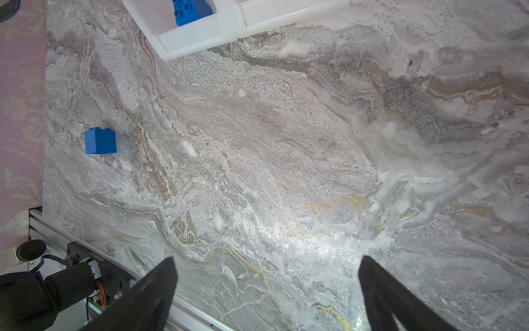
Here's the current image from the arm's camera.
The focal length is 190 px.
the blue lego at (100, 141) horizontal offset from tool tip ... Left by 289mm
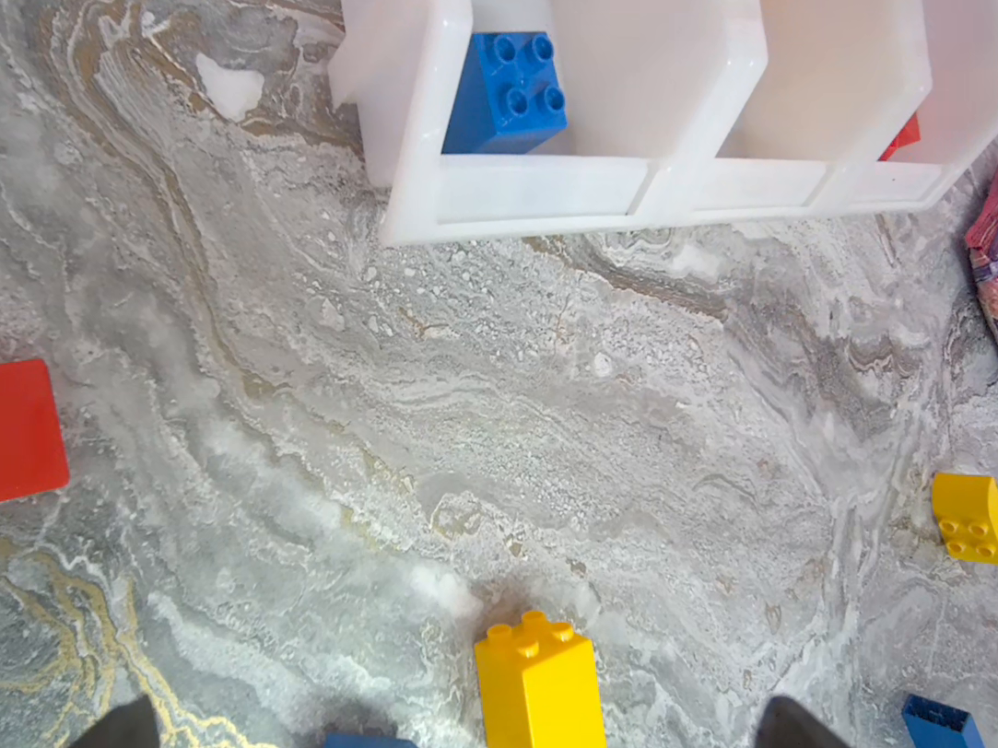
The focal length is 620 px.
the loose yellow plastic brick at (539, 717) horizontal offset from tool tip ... Right by 30mm
